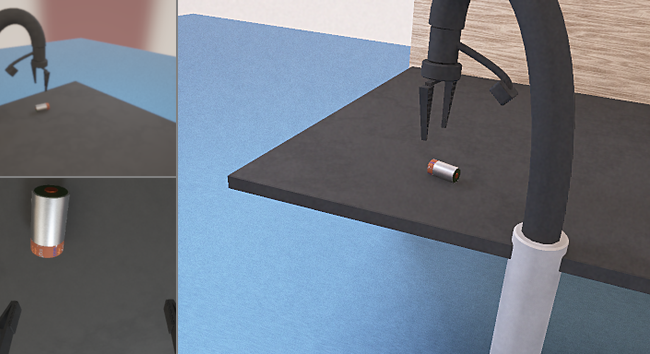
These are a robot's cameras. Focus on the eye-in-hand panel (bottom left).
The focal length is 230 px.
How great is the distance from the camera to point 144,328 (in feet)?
1.130

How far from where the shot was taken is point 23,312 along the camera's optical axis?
0.316m

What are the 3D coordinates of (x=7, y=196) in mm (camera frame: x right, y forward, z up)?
(-79, 206, 67)

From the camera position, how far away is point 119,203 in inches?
8.37

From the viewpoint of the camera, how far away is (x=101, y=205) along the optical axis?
214mm

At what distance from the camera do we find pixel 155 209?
21.6cm

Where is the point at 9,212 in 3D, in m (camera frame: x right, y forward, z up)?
(-0.080, 0.217, 0.054)

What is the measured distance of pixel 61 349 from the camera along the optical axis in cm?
38.2

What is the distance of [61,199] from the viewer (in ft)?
0.590

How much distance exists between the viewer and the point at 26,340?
0.364m

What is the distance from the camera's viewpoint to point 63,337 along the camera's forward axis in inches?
14.04
